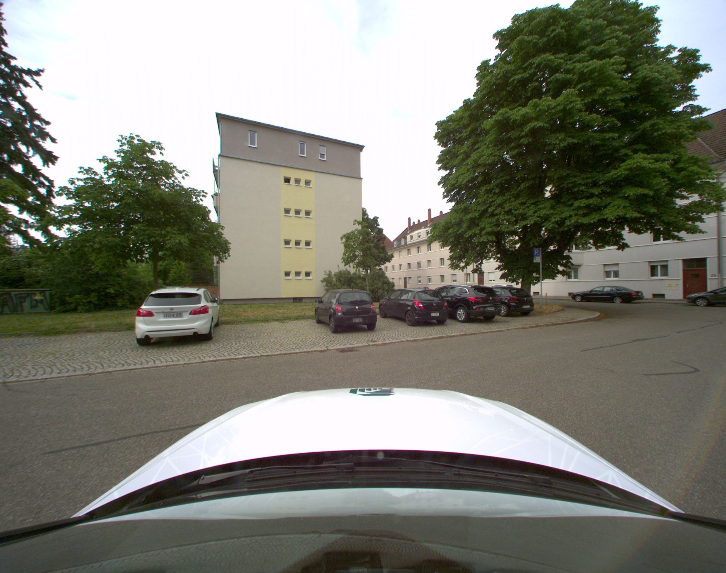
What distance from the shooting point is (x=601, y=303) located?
20.9 m

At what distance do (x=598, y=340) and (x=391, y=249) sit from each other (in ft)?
189

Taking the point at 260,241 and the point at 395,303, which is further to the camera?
the point at 260,241

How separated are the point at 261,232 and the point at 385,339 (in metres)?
18.4

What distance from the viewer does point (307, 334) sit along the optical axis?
921 cm

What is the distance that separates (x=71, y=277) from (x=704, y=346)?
1018 inches

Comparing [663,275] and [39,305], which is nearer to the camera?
[39,305]

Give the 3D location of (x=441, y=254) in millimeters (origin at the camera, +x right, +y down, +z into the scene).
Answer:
(13171, -5388, 48855)

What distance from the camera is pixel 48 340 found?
27.0ft

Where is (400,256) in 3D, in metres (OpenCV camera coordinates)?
(7.30, -6.41, 62.12)

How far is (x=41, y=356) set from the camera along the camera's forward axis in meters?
6.39

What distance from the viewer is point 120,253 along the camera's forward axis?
1178 cm

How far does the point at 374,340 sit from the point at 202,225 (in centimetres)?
894

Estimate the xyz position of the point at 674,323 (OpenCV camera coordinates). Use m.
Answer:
(11.82, 1.45, 10.49)

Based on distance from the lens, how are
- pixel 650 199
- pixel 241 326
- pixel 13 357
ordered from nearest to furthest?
1. pixel 13 357
2. pixel 241 326
3. pixel 650 199

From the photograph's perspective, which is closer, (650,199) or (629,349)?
(629,349)

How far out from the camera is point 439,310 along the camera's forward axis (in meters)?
10.8

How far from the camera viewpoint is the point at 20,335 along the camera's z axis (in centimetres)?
879

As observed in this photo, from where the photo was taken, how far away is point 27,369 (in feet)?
18.3

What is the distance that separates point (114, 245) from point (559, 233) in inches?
803

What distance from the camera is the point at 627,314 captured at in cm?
1411

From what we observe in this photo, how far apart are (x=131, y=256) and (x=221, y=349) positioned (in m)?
7.60

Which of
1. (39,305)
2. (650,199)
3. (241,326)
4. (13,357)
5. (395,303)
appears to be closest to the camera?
(13,357)
